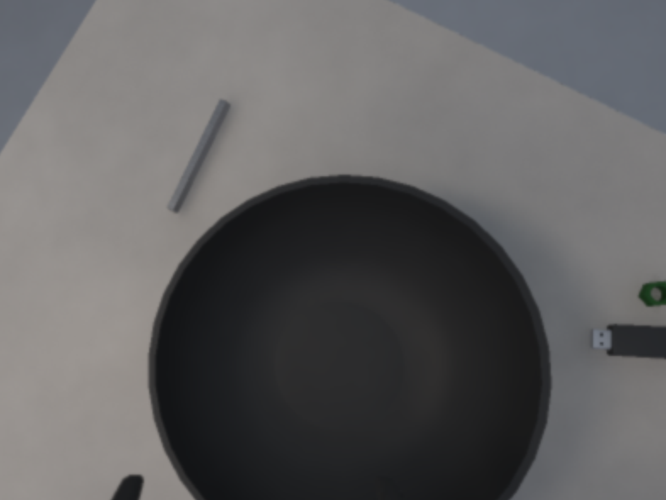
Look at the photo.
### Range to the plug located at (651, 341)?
21.2 cm

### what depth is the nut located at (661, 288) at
22.0 cm

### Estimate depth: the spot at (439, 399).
20.8 cm

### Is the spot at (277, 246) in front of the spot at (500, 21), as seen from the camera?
yes

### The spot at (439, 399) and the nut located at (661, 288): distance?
10.0 cm

